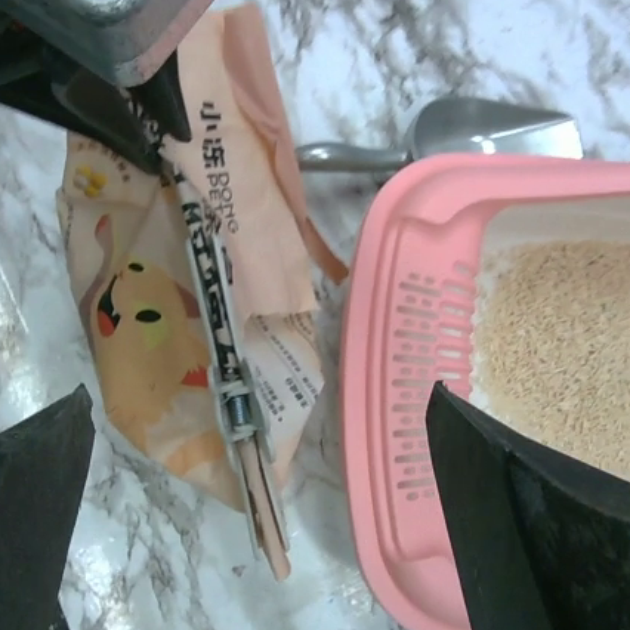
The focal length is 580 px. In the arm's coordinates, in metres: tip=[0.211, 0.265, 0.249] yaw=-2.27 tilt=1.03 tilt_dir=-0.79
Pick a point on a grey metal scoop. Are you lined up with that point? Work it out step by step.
Grey metal scoop: at (472, 126)
Going straight down, the gripper lands at: (235, 412)
Offset right in the image ≈ 0.187 m
Offset up in the image ≈ 0.214 m
Image right, in the arm's axes = (cos(yaw), sin(yaw)) = (cos(-2.27), sin(-2.27)) = (-0.644, -0.765)
Image up, in the arm's axes = (-sin(yaw), cos(yaw)) = (0.765, -0.644)
Move = offset right · image right + offset up · image up = 0.187 · (-0.644, -0.765) + 0.214 · (0.765, -0.644) = (0.043, -0.281) m
Goal = tip + move = (0.211, 0.265) + (0.043, -0.281) = (0.254, -0.016) m
Length of the move = √(0.043² + (-0.281)²) = 0.284 m
Lined up (within 0.02 m)? 0.284 ≥ 0.02, so no
